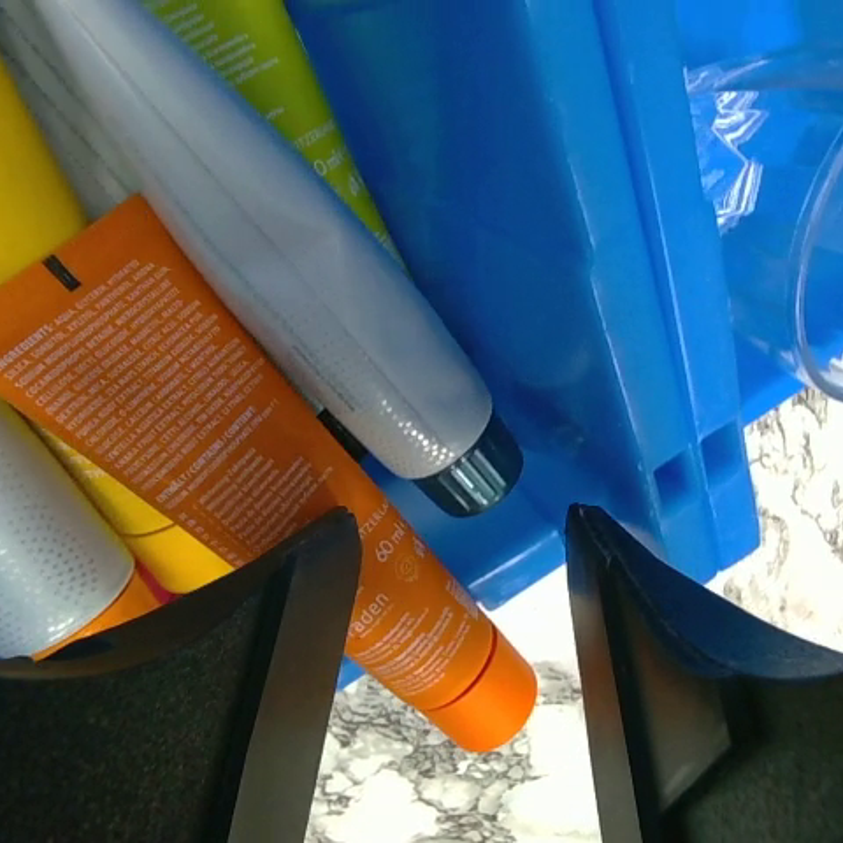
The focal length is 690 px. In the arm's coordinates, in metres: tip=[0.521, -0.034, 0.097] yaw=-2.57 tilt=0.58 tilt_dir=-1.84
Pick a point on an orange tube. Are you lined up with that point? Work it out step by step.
Orange tube: at (108, 341)
Going straight down, the gripper lands at: (435, 487)
Offset right in the picture ≈ -0.058 m
Offset up in the picture ≈ 0.042 m
Picture right, in the arm's axes = (cos(yaw), sin(yaw)) = (cos(-2.57), sin(-2.57)) = (-0.841, -0.541)
Picture up, in the arm's axes = (-sin(yaw), cos(yaw)) = (0.541, -0.841)
Move = offset right × picture right + offset up × picture up = -0.058 × (-0.841, -0.541) + 0.042 × (0.541, -0.841) = (0.072, -0.004) m
New position = tip + move = (0.521, -0.034) + (0.072, -0.004) = (0.593, -0.038) m
Length of the move = √(0.072² + (-0.004)²) = 0.072 m
Lined up (within 0.02 m)? 0.072 ≥ 0.02, so no
